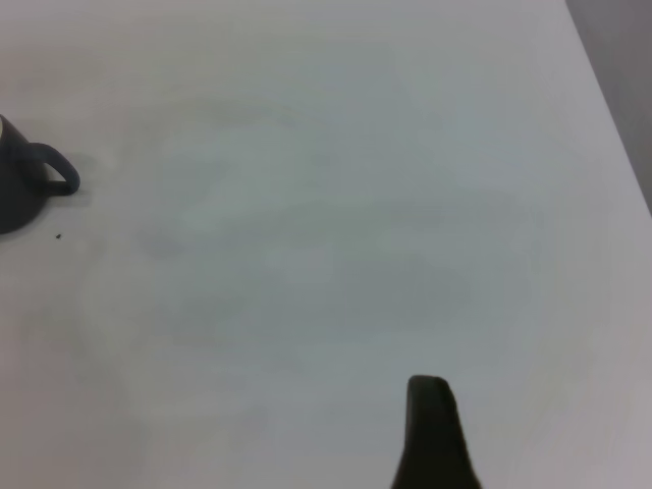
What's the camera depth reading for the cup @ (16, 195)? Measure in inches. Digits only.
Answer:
20.9
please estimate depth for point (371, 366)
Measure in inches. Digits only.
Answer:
19.3
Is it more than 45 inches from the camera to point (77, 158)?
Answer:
no
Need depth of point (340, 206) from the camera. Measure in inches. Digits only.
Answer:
22.2
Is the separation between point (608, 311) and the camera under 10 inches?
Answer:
no
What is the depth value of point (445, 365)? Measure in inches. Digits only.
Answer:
19.4
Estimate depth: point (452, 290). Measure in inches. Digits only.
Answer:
20.6
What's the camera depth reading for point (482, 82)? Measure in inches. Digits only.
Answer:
25.2
